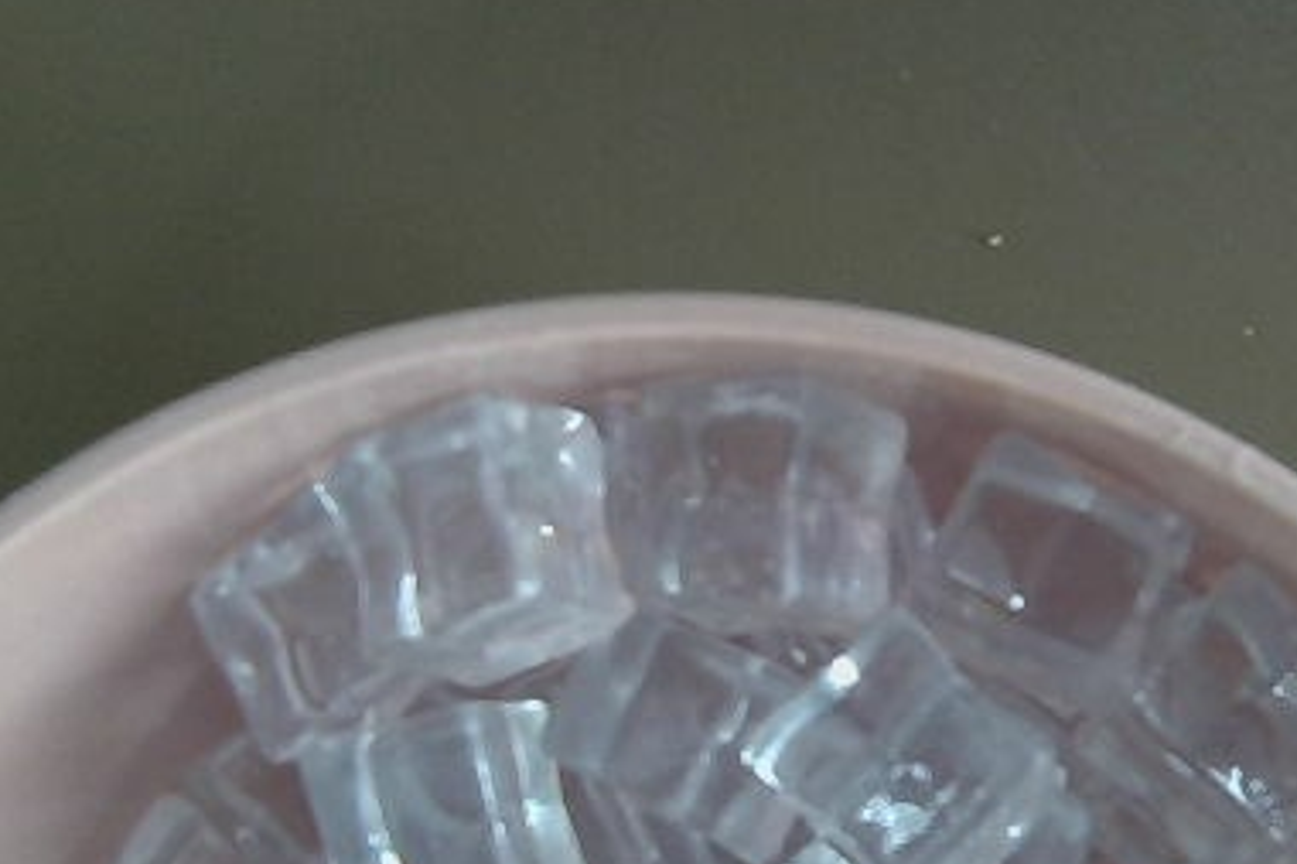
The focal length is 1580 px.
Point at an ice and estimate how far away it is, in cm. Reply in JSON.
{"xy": [438, 804], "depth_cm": 16.6}
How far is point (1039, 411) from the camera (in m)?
0.143
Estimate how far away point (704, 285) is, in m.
0.229
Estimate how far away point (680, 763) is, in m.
0.168
